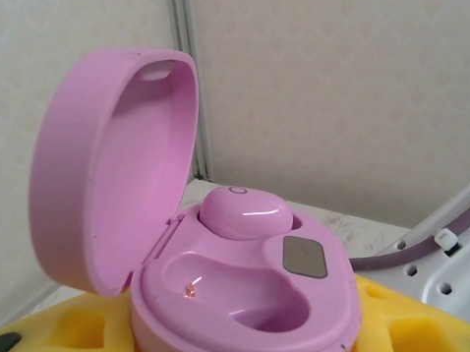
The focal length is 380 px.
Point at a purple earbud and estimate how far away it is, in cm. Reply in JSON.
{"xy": [240, 213], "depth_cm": 8.0}
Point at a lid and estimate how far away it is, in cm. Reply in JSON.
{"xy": [113, 153], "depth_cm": 7.0}
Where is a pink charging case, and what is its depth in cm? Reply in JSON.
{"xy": [251, 331], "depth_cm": 5.2}
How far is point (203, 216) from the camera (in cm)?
8.4
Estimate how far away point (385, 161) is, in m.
0.747
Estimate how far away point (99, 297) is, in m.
0.072
